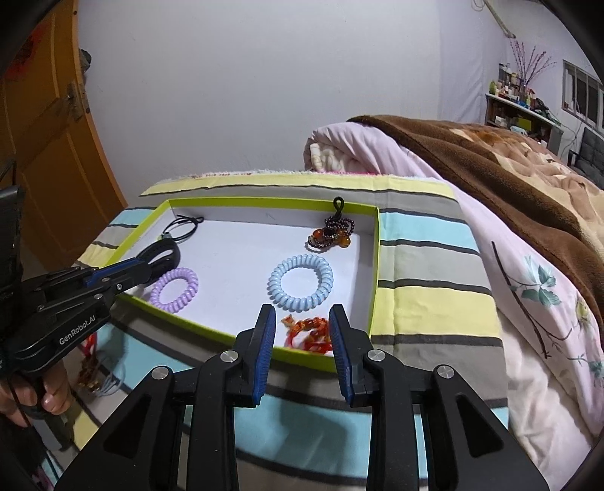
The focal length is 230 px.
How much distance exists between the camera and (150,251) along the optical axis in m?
0.235

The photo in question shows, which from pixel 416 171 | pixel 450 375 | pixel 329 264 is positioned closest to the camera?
pixel 450 375

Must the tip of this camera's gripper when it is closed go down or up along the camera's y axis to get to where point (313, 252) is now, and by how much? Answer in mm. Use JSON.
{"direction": "up", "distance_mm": 38}

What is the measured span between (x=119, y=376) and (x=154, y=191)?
38.6cm

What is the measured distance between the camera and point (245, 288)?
0.651 ft

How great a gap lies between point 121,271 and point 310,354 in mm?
157

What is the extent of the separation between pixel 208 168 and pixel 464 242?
49.54 inches

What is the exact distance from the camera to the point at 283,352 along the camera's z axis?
128mm

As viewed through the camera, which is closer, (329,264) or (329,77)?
(329,264)

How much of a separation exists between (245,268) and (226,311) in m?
0.049

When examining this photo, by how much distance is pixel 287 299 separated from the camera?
177 mm

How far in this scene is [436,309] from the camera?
6.13 inches

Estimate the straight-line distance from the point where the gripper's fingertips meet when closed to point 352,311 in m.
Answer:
0.058

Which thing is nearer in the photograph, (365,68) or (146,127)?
(146,127)

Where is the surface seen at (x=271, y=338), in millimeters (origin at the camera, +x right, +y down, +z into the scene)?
(-13, 40, 103)

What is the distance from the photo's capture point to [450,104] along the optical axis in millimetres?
1201

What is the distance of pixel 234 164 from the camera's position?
3.903 ft

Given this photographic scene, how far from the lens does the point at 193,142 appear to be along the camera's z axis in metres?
1.035

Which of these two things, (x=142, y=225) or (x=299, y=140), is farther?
(x=299, y=140)

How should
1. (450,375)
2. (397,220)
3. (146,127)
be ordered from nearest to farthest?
(450,375) < (397,220) < (146,127)

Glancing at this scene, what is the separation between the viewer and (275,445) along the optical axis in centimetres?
10.7

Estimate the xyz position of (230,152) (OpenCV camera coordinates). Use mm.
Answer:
(-379, -546, 1137)

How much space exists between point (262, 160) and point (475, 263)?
1.227m

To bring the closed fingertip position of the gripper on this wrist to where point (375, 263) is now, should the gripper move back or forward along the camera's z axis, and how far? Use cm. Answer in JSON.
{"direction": "forward", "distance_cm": 3.8}

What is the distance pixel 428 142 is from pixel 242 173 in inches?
16.28

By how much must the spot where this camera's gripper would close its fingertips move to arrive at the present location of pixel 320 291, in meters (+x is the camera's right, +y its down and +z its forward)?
(0.015, -0.007, 0.050)

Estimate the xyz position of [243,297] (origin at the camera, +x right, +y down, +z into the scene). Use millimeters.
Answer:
(-48, 37, 192)
